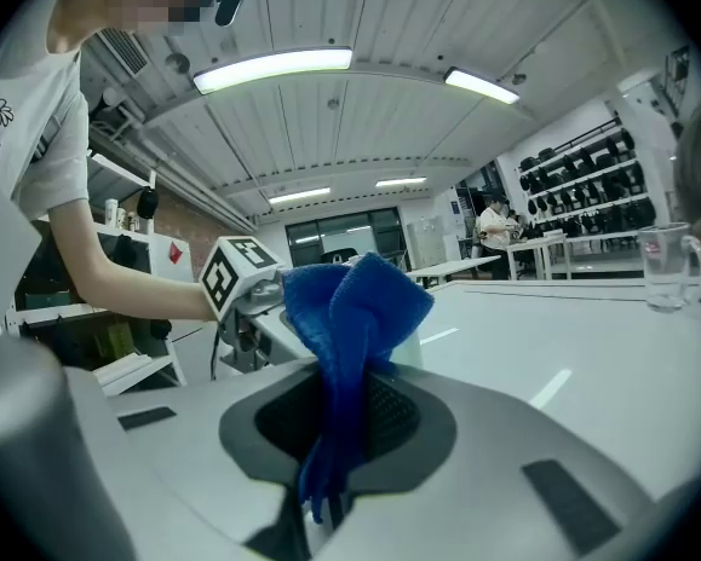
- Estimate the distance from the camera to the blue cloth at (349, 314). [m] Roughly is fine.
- The blue cloth at (349, 314) sits about 0.1 m away.
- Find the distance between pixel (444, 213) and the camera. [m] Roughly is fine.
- Approximately 4.7 m.
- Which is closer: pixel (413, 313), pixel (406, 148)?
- Pixel (413, 313).
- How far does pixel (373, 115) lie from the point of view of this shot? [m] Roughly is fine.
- About 1.9 m from the camera.
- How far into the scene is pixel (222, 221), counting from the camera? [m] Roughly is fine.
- About 3.2 m from the camera.
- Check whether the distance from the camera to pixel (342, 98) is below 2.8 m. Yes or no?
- Yes.
